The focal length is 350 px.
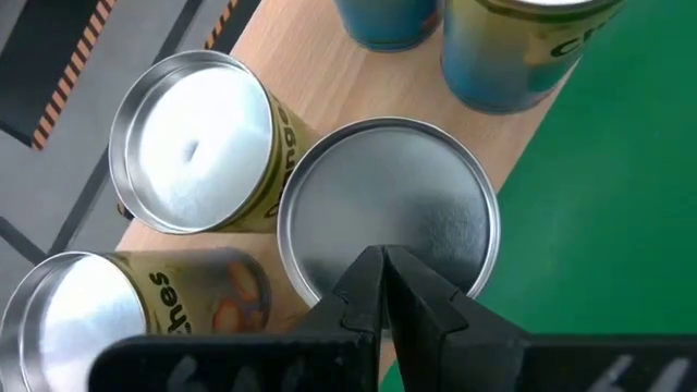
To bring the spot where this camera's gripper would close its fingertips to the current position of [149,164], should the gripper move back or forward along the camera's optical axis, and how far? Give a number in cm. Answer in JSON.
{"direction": "forward", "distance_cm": 1.9}

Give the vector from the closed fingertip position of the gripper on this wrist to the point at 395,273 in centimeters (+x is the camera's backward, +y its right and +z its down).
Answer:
(2.3, 0.1, -0.1)

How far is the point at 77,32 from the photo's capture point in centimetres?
155.0

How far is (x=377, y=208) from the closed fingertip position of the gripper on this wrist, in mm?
18

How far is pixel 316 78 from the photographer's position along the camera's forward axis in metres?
0.22

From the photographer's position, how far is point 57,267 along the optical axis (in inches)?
5.25

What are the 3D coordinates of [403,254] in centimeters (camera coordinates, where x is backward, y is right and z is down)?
(-9.7, 1.4, 1.5)

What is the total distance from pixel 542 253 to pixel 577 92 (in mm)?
152

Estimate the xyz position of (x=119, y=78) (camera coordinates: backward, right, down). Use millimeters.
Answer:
(-1478, -984, -510)

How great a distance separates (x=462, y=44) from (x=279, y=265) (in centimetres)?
15.6

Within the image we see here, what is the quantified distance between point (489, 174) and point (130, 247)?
23.9 centimetres

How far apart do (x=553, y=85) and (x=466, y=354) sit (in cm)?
16.5

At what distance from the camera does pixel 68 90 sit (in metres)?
1.54

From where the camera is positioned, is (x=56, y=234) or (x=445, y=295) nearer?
(x=445, y=295)

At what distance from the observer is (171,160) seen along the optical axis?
5.01 inches

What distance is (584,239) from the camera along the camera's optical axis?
1.011 feet

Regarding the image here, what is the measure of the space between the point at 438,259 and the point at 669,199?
303 mm

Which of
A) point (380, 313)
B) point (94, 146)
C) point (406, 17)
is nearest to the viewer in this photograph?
point (380, 313)

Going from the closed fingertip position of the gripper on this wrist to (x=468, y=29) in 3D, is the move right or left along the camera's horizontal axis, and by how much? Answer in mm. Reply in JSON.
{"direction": "right", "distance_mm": 35}

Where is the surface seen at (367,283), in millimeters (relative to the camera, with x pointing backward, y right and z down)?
(-77, 3, 18)

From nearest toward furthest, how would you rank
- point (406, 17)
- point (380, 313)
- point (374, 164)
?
point (380, 313), point (374, 164), point (406, 17)

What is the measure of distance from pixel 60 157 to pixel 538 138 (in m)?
1.88

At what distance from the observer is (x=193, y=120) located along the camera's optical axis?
0.418 ft

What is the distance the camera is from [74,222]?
1.48 meters

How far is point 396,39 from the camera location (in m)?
0.20

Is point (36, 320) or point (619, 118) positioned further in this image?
point (619, 118)

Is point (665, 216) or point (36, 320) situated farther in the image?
point (665, 216)
